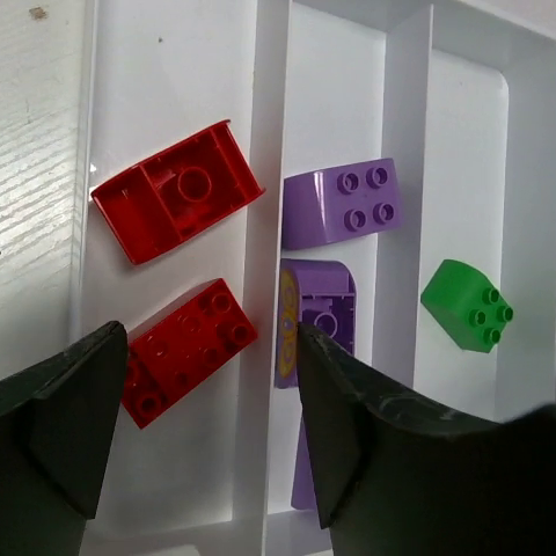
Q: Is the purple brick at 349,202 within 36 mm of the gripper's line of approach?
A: no
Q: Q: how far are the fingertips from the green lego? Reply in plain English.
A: That's about 174 mm.
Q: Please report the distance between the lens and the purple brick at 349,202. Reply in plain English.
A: Depth: 196 mm.
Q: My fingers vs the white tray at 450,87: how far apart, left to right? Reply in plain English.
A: Estimate: 139 mm right.
